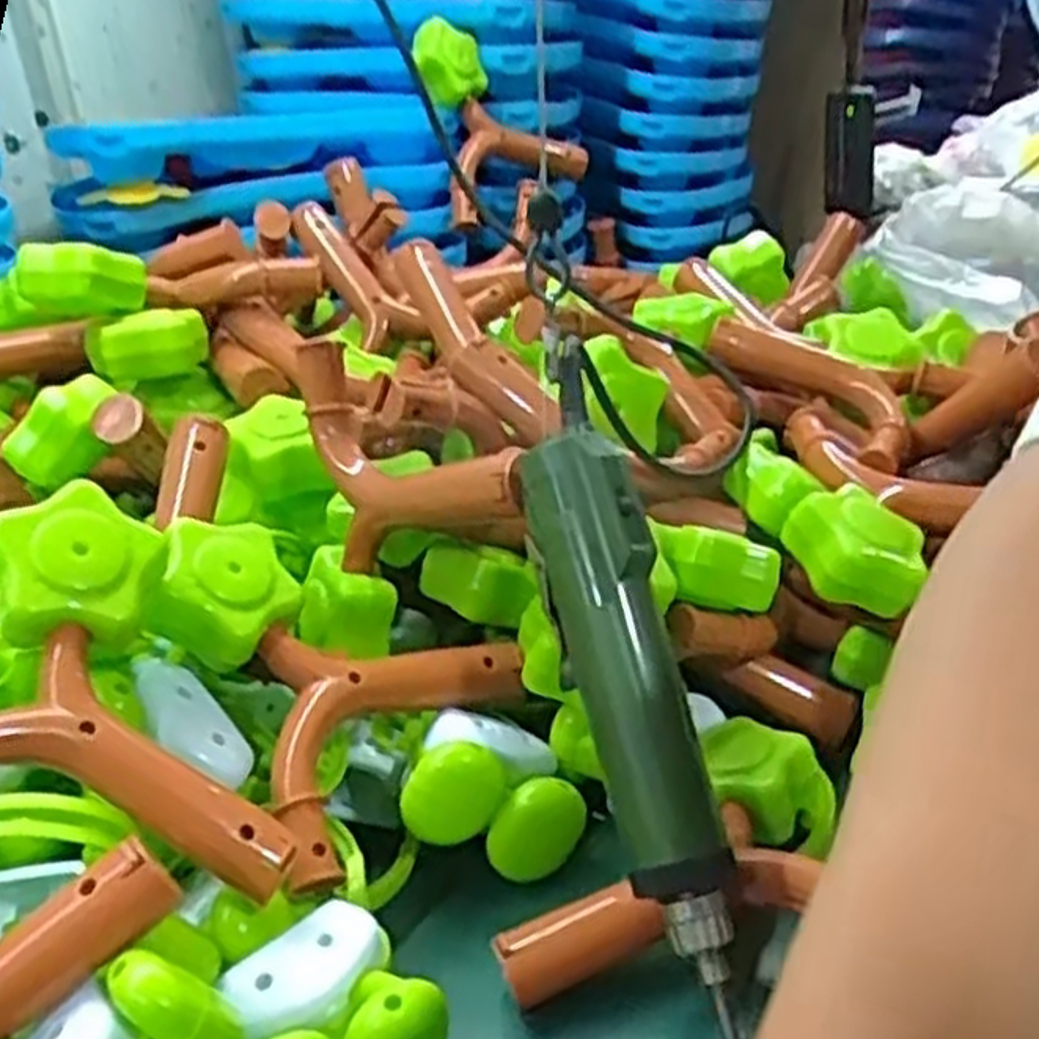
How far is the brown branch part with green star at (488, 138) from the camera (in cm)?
90.3
